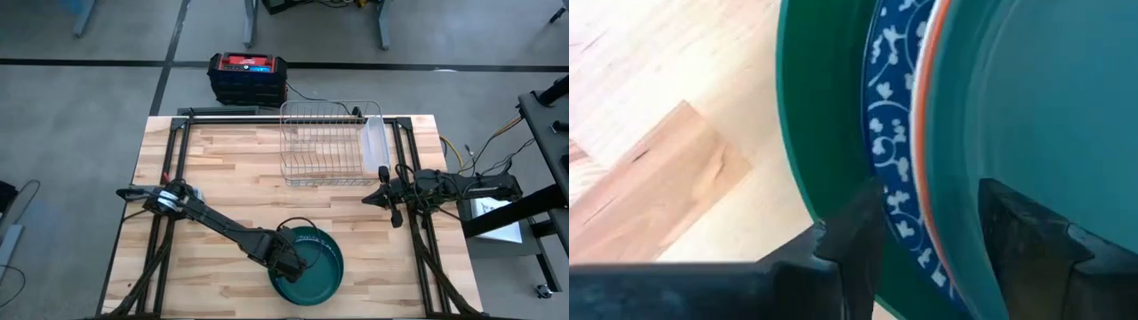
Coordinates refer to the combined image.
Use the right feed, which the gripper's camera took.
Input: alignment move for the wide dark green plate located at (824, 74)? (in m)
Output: left: 0.04 metres, up: 0.03 metres
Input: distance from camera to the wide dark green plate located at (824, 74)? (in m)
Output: roughly 0.13 metres
